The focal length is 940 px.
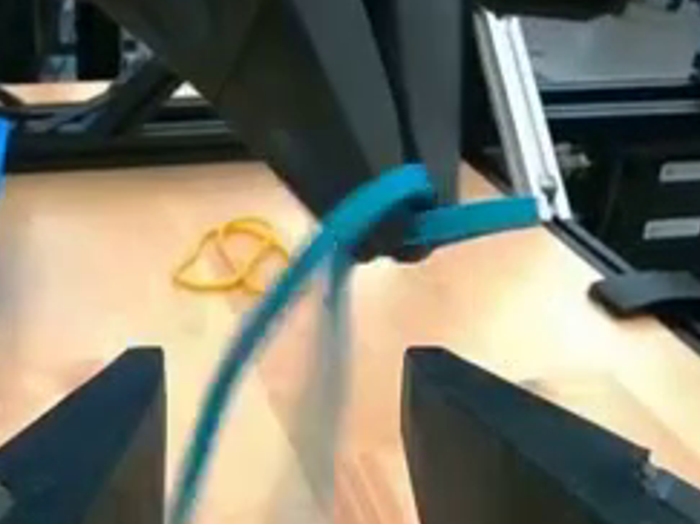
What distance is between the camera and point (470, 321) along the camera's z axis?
423mm

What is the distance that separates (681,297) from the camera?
0.443 metres

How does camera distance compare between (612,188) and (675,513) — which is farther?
(612,188)

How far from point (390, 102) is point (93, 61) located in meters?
1.178

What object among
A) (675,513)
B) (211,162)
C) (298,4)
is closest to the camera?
(675,513)

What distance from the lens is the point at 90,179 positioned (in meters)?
0.527

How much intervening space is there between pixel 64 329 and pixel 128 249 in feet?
0.263

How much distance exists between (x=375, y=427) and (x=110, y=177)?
263 mm

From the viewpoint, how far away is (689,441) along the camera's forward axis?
14.19 inches

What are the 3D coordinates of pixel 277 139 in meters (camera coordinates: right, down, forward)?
(-0.010, -0.017, 0.129)

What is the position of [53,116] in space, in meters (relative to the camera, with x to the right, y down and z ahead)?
(-0.181, -0.089, 0.547)

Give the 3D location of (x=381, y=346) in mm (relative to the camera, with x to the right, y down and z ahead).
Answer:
(11, 35, 396)

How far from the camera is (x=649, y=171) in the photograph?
66.2 cm

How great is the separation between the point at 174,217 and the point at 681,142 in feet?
1.176

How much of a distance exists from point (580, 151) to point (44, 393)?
0.415 m

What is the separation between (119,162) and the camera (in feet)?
1.792

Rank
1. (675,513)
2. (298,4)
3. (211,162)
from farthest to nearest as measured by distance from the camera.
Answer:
(211,162)
(298,4)
(675,513)

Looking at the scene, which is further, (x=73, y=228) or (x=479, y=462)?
(x=73, y=228)

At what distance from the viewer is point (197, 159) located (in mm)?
563

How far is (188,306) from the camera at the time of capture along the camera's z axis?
1.354 ft

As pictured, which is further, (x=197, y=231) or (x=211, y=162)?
(x=211, y=162)

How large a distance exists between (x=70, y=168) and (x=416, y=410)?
0.470m

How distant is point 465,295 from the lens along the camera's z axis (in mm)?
444
